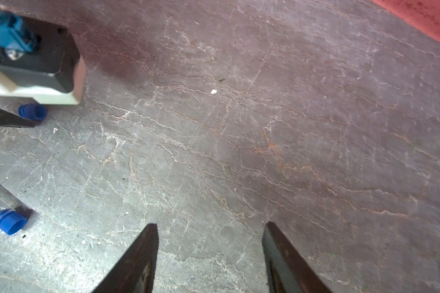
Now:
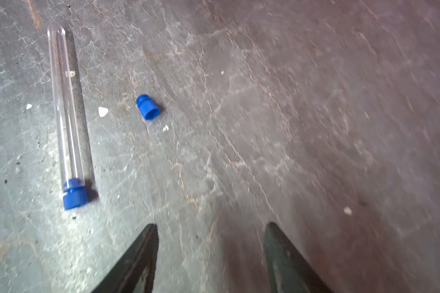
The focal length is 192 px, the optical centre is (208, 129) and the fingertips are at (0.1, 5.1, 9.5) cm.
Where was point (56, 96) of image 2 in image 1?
out of view
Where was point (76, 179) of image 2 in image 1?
[3, 210]
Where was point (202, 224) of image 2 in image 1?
[122, 169]
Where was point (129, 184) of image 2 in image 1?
[51, 185]
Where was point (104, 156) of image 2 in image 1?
[18, 182]
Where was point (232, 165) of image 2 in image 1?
[121, 119]
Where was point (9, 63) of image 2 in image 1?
out of view
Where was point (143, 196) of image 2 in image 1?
[67, 184]
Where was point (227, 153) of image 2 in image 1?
[113, 114]
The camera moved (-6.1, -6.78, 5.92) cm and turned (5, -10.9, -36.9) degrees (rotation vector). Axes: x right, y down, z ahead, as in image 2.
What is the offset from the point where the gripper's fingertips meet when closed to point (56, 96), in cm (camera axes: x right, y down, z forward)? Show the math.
Match in image 1: out of view, so can't triangulate
Estimated depth: about 17.0 cm
Right of the camera = (x - centre x) * depth / focal length = (56 - 208) * 17.0 / 192 = -13.5 cm
Down from the camera = (y - centre y) * depth / focal length = (96 - 129) * 17.0 / 192 = -2.9 cm
Offset = (right, down, depth) - fingertips = (-13.5, -2.9, 17.0) - (0.1, 5.1, 9.5) = (-13.6, -8.0, 7.5) cm
Between the fingers? no
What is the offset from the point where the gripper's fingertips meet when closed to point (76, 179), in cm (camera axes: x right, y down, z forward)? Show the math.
Match in image 1: (3, 210)
Lens distortion: small
Without the rotation = (3, 210) rotated by (-5, 10.9, 36.9) degrees = (56, 104)
Shift in y = 104 - 179 = -75 px
Pixels from centre = 104 - 129 = -25 px
Depth = (focal length * move down - pixels from centre * move ahead) / shift = (192 * (-6.78) - (-25) * 5.92) / (-75) = (-1301.76 - (-148)) / (-75) = -1153.76 / (-75) = 15.4 cm
Right of the camera: about -10.6 cm
Down from the camera: about 3.8 cm
Offset = (right, down, depth) - fingertips = (-10.6, 3.8, 15.4) - (0.1, 5.1, 9.5) = (-10.7, -1.3, 5.9) cm
Between the fingers? no
